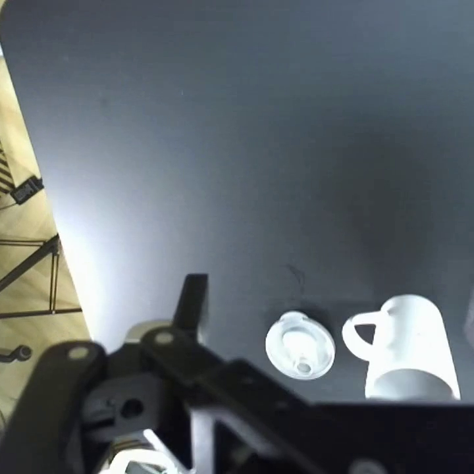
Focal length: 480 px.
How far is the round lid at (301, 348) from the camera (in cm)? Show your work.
True size: about 9.1 cm
Edges: (270, 328), (330, 367)
Size in pixels = sqrt((330 - 270)^2 + (367 - 328)^2) = 72 px
Depth = focal length * true size / size in pixels = 480 * 9.1 / 72 = 60.7 cm
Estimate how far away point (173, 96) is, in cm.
51.6
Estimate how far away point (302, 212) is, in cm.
53.7
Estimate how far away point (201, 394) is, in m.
0.092
